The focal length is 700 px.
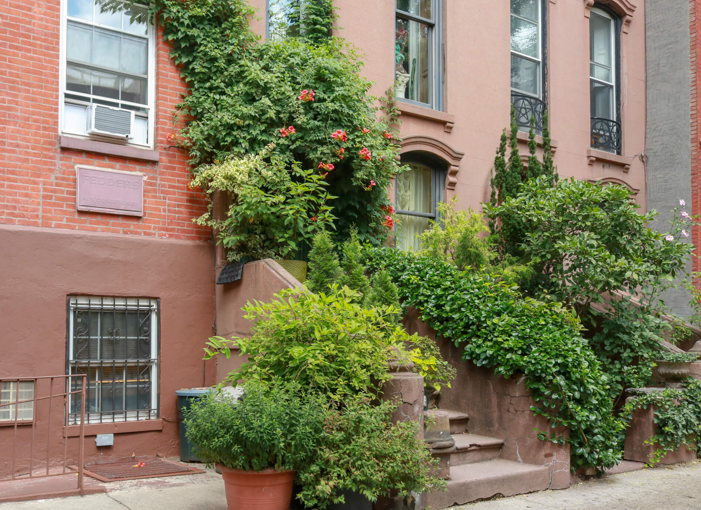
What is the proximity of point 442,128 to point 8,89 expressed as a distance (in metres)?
6.12

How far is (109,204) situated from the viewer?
7.88 metres

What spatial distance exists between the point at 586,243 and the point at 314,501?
509 cm

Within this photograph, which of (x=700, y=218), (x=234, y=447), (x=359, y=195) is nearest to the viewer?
(x=234, y=447)

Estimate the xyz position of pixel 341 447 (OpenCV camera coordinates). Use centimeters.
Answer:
(-7, 152, 555)

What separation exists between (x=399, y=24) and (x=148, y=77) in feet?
14.1

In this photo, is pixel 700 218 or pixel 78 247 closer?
pixel 78 247

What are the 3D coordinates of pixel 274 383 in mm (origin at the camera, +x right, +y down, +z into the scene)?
(-638, 1079, 5898)

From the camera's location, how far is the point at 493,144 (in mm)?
11484

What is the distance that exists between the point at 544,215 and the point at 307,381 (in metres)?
4.56

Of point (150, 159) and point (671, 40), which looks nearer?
point (150, 159)

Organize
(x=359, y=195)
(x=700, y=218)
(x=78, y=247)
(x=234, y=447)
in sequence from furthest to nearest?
1. (x=700, y=218)
2. (x=359, y=195)
3. (x=78, y=247)
4. (x=234, y=447)

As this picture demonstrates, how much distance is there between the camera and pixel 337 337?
236 inches

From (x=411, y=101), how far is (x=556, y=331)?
4996 mm

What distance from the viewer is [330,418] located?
5.63 metres

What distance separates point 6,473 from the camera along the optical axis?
269 inches

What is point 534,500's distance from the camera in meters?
6.69

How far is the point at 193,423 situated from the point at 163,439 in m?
2.55

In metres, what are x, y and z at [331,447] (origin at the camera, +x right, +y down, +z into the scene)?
(-0.15, 1.53, 5.61)

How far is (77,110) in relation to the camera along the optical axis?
7930 millimetres

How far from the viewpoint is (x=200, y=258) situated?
8.47 meters

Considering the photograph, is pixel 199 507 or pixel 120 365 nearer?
pixel 199 507

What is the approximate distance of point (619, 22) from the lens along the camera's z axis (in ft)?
45.2
